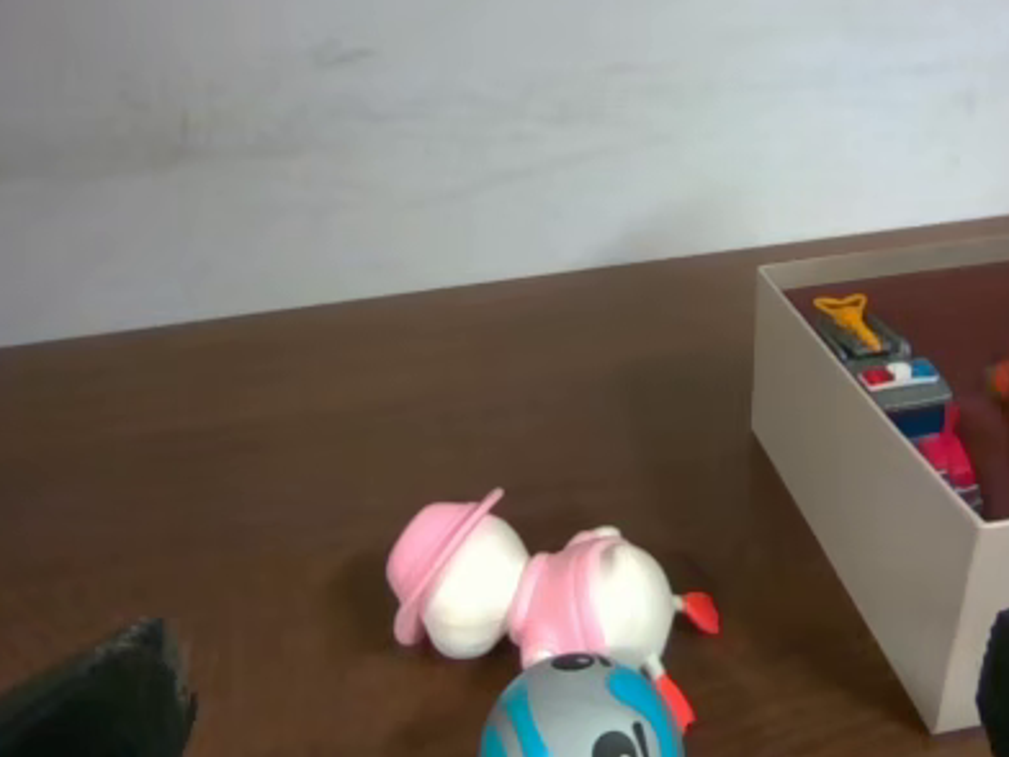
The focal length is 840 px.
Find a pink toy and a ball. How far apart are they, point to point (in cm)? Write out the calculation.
Pink toy: pixel (580, 601), depth: about 28.4 cm
Ball: pixel (580, 737), depth: about 21.9 cm
Difference in the image plane: about 1.8 cm
Depth difference = 28.4 - 21.9 = 6.5 cm
Straight-line distance = sqrt(difference in the image plane^2 + depth difference^2) = sqrt(1.8^2 + 6.5^2) = 6.7 cm
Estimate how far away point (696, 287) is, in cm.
60.4
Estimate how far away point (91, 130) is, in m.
0.537
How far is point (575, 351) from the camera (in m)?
0.529
